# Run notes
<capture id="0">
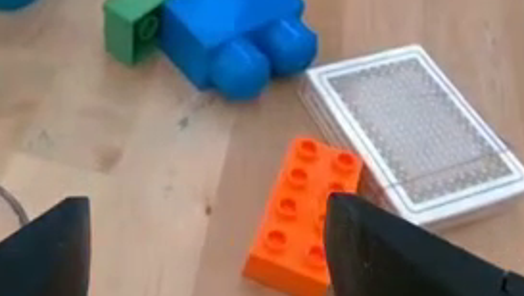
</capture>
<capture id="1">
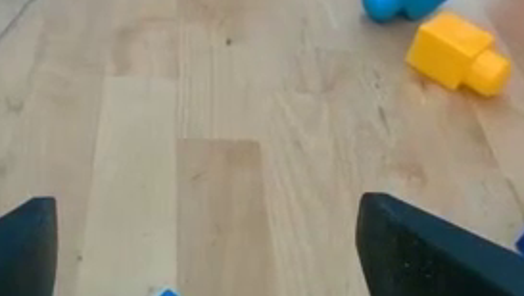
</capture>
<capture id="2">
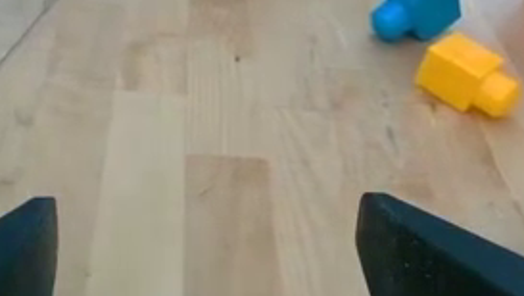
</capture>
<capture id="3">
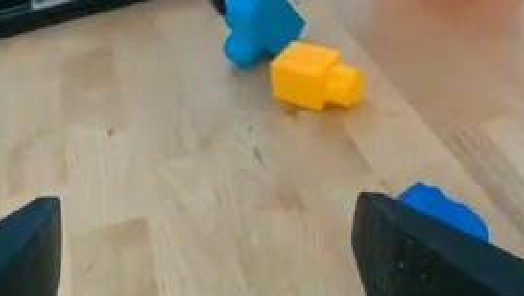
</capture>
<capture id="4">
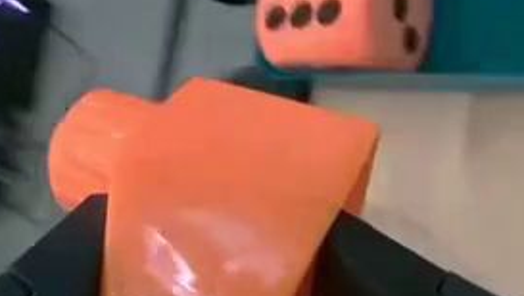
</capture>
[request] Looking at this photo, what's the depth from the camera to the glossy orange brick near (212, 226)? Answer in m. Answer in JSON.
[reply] {"result_m": 0.093}
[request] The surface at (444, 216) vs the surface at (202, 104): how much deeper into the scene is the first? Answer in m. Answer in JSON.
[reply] {"result_m": 0.273}
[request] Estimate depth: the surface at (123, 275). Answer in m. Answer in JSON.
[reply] {"result_m": 0.087}
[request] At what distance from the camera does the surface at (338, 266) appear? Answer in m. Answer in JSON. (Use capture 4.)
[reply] {"result_m": 0.086}
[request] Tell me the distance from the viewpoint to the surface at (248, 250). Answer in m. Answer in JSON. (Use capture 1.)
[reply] {"result_m": 0.318}
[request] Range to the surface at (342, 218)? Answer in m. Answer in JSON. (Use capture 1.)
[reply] {"result_m": 0.342}
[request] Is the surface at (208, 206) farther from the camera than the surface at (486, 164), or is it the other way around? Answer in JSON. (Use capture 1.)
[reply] {"result": "surface at (486, 164)"}
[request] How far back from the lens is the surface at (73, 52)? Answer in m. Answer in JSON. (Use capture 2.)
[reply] {"result_m": 0.409}
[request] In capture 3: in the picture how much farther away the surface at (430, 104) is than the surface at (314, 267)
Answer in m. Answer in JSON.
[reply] {"result_m": 0.091}
